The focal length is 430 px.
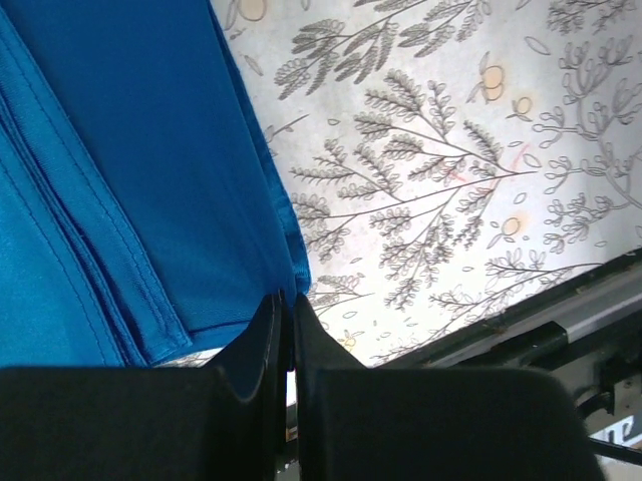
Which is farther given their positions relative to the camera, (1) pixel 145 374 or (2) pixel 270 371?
(2) pixel 270 371

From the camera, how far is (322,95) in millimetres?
161

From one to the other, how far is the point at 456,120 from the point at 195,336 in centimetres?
14.0

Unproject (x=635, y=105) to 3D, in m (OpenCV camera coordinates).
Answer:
(0.143, -0.061, 0.204)

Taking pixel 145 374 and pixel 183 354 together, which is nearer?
pixel 145 374

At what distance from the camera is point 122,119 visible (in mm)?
142

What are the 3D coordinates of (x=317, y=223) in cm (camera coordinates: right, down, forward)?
(-0.2, -0.7, 18.0)

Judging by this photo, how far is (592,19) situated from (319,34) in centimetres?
11.6

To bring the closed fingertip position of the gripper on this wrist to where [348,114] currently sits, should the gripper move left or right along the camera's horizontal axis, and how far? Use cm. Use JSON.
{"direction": "right", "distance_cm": 2.2}

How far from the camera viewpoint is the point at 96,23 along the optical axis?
0.130 metres

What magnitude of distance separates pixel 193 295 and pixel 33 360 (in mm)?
69

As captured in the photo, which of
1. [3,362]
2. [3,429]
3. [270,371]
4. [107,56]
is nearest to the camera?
[3,429]

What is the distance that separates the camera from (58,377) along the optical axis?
33 millimetres

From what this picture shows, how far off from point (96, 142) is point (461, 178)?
0.146 meters

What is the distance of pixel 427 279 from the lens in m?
0.206

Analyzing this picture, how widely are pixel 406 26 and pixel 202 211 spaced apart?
10.2cm

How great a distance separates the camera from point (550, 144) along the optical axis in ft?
0.651

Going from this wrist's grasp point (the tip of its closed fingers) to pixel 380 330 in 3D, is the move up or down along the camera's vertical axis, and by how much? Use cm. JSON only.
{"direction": "down", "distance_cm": 2.3}

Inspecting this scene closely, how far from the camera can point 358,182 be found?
17.8 cm

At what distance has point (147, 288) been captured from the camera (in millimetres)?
163

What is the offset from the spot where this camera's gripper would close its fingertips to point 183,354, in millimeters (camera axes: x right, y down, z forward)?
(-46, 27, 27)

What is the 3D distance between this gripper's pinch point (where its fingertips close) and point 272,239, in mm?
25

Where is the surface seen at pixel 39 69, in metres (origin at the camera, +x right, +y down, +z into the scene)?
(-0.089, -0.054, 0.131)

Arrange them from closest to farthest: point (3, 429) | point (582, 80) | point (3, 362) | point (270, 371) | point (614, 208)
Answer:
point (3, 429) → point (270, 371) → point (3, 362) → point (582, 80) → point (614, 208)

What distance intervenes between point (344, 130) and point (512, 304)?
131mm

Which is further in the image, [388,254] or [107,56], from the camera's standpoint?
[388,254]

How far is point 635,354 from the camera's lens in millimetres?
256
